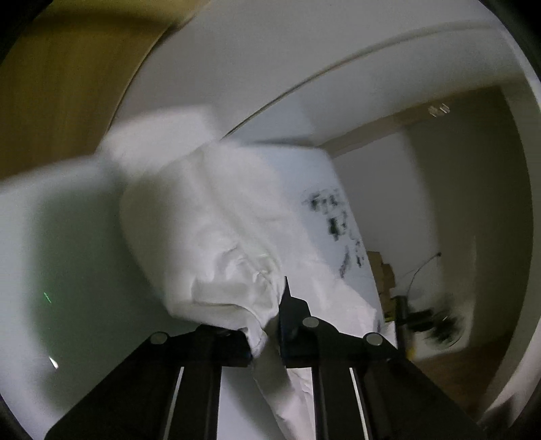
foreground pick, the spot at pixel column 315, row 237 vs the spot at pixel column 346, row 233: the spot at pixel column 315, row 237
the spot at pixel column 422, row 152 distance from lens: 4.1 feet
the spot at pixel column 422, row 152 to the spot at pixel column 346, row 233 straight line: 4.7 feet
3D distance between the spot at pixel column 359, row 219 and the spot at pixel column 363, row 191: 0.8 feet
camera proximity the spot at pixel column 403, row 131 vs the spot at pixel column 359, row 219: the spot at pixel column 403, row 131
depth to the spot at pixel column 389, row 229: 5.2 feet
